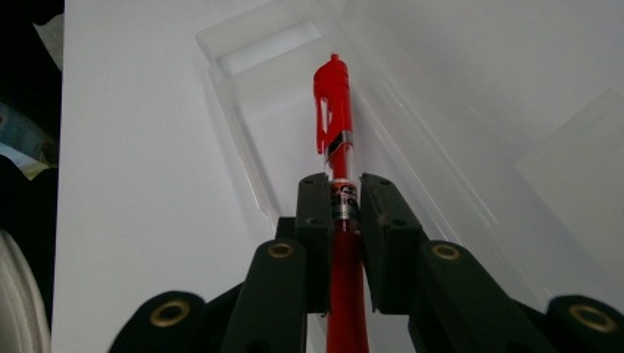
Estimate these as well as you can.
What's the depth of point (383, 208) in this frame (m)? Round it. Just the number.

0.08

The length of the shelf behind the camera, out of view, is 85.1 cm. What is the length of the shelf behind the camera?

The shelf is 85.1 cm long.

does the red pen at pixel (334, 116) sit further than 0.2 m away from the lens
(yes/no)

No.

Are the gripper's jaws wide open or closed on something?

The gripper is closed on a pen.

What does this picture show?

A black gripper holds a red pen over a clear plastic container on a white surface.

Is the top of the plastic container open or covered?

Open at the top

